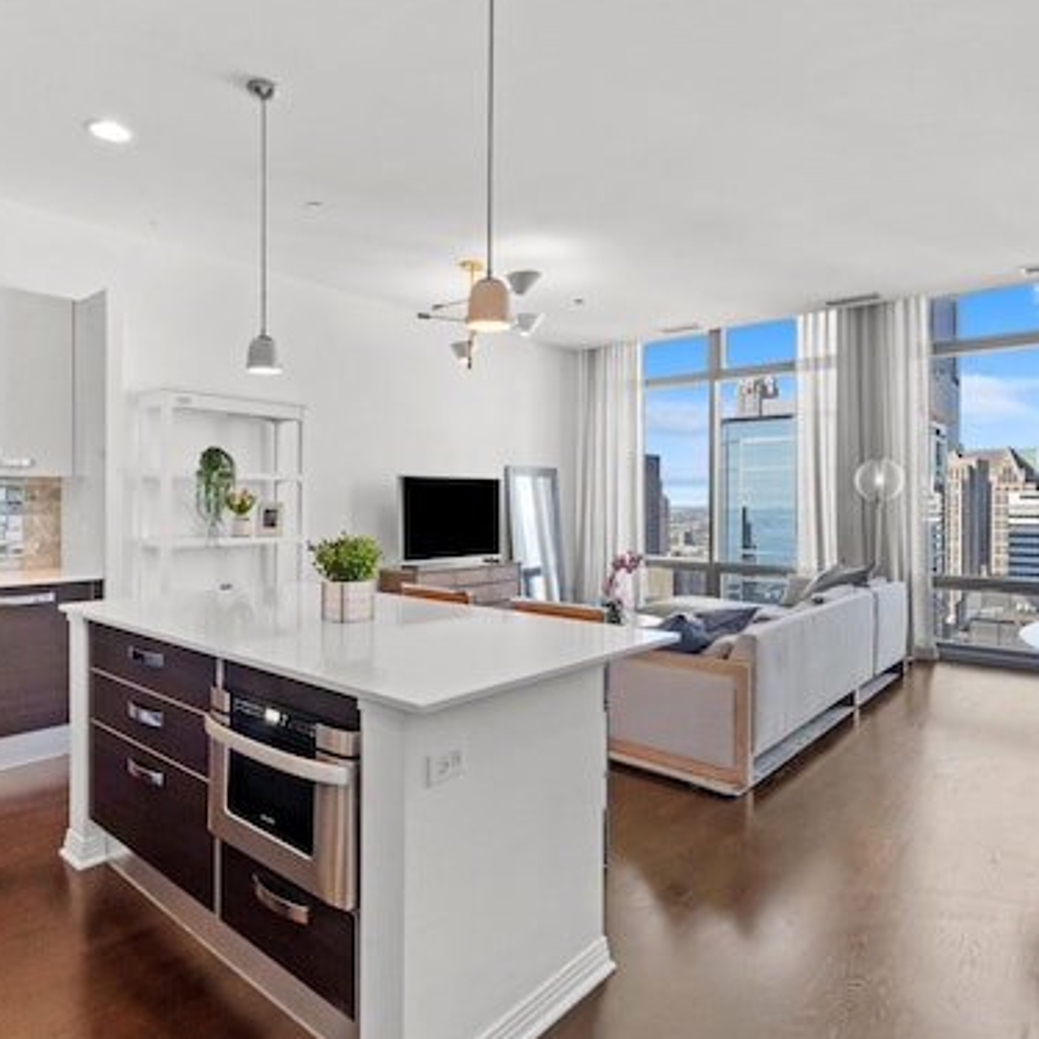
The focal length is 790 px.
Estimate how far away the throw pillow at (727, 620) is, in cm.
417.6
